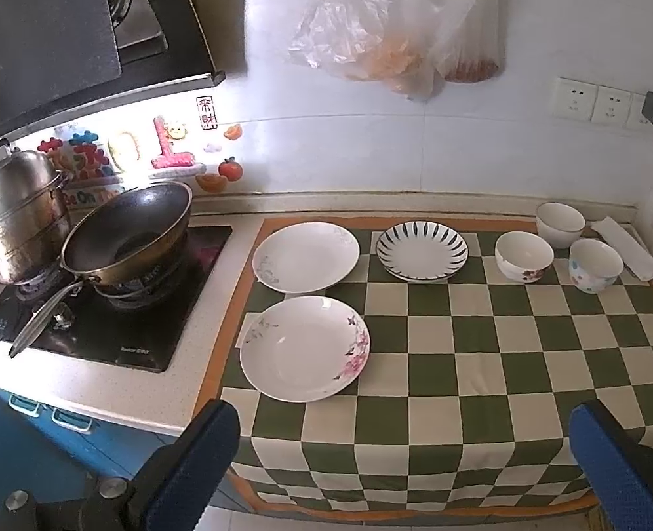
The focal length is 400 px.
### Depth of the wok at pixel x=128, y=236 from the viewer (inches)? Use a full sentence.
From the look of it, the wok at pixel x=128, y=236 is 32.4 inches from the camera.

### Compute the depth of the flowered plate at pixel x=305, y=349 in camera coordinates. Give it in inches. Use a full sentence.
From the lens, the flowered plate at pixel x=305, y=349 is about 25.1 inches away.

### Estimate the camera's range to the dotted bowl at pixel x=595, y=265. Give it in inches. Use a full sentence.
The camera is separated from the dotted bowl at pixel x=595, y=265 by 26.7 inches.

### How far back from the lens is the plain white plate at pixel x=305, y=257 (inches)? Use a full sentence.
The scene depth at the plain white plate at pixel x=305, y=257 is 32.1 inches.

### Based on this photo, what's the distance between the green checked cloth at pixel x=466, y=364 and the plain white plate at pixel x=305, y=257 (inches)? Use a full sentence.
The 3D distance between the green checked cloth at pixel x=466, y=364 and the plain white plate at pixel x=305, y=257 comes to 15.2 inches.

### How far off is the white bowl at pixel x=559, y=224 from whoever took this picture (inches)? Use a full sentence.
The white bowl at pixel x=559, y=224 is at a depth of 30.9 inches.

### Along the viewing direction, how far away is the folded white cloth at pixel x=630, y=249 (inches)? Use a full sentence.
From where the picture was taken, the folded white cloth at pixel x=630, y=249 is about 27.7 inches away.

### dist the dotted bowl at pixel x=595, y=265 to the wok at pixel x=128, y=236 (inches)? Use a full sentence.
A straight line from the dotted bowl at pixel x=595, y=265 to the wok at pixel x=128, y=236 would be 39.0 inches long.

